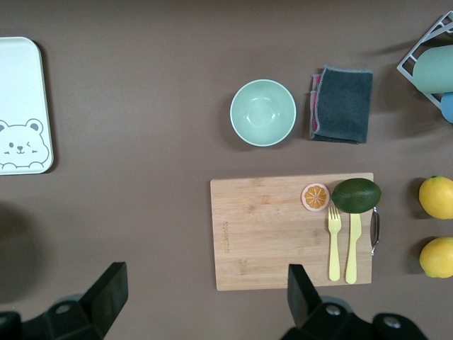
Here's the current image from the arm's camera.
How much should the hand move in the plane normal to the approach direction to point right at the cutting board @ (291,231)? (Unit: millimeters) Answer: 146 mm right, then 112 mm down.
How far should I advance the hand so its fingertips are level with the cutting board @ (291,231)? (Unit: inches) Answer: 15.3 in.
